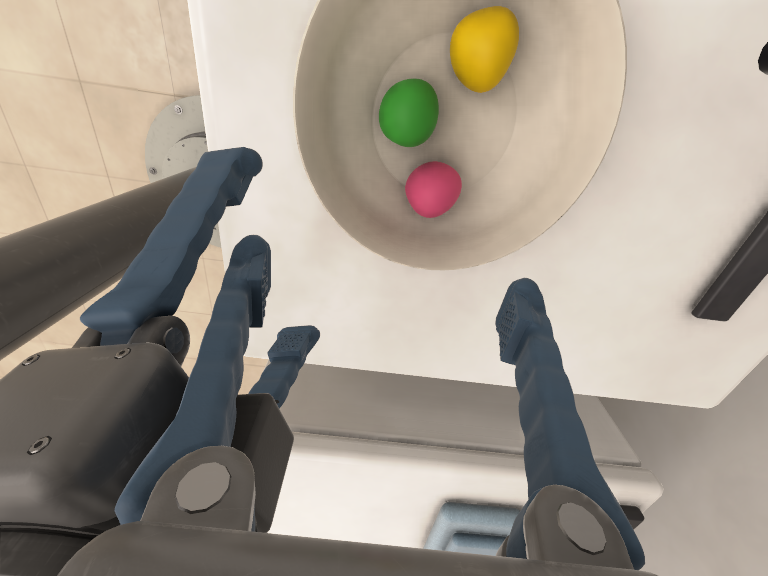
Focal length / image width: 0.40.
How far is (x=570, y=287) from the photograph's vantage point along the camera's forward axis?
0.379m

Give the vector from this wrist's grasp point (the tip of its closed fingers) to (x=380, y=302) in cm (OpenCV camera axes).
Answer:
(-0.7, 2.1, 21.9)

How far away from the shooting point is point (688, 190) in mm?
319

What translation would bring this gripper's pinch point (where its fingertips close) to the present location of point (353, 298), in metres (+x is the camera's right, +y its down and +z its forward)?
(-0.040, 0.016, 0.217)

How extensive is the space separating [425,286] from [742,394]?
1139 millimetres

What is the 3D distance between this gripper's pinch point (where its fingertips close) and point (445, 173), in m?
0.145

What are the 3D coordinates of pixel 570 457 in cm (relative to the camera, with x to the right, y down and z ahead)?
(4.9, 4.4, 8.4)

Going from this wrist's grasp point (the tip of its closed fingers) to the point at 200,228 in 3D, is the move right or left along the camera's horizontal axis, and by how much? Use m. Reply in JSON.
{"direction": "left", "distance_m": 0.081}

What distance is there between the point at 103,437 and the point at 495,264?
35.3 cm

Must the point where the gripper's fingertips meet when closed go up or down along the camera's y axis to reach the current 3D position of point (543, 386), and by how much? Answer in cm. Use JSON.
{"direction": "down", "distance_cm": 3.6}

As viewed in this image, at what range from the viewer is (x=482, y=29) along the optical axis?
0.220 meters

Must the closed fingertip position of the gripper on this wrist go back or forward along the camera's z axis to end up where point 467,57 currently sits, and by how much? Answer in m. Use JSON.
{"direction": "forward", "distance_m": 0.054}

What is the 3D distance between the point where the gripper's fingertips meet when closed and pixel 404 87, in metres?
0.163

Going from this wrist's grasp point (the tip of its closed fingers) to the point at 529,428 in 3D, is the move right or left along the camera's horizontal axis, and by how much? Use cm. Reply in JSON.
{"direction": "right", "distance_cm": 4.6}

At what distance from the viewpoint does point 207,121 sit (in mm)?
301

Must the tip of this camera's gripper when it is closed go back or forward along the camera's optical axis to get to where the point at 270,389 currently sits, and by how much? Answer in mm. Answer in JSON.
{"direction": "forward", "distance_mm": 26}

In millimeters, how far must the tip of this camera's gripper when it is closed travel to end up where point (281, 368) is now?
105

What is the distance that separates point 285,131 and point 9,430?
0.287 m

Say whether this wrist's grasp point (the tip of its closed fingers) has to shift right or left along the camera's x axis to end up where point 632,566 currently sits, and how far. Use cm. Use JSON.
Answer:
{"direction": "right", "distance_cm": 4.5}

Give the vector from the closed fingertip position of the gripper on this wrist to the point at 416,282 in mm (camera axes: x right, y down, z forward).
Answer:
(35, -3, 203)
